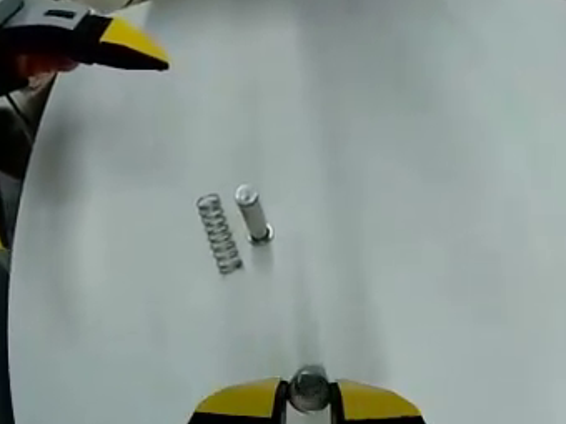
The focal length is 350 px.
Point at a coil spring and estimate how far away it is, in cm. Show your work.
Position in the image: (212, 213)
Endpoints: (205, 195), (232, 272)
Span in the image = √((232 - 205)² + (272 - 195)²) = 82 px
Real span ≈ 5.4 cm
Distance = focal length × real span / span in the image = 350 × 5.4 / 82 = 23.0 cm
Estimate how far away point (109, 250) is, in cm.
22.8
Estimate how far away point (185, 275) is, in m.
0.221
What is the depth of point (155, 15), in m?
0.329
